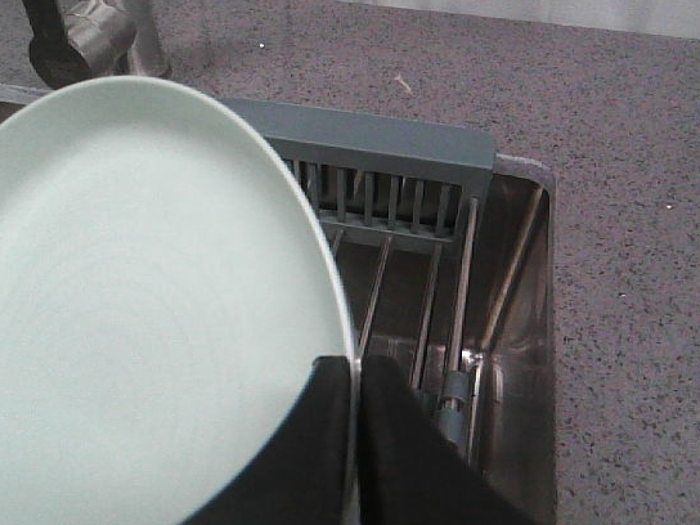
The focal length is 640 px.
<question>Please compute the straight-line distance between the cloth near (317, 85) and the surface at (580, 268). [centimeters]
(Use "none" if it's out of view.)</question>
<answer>none</answer>
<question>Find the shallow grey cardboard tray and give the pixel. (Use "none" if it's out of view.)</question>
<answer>none</answer>
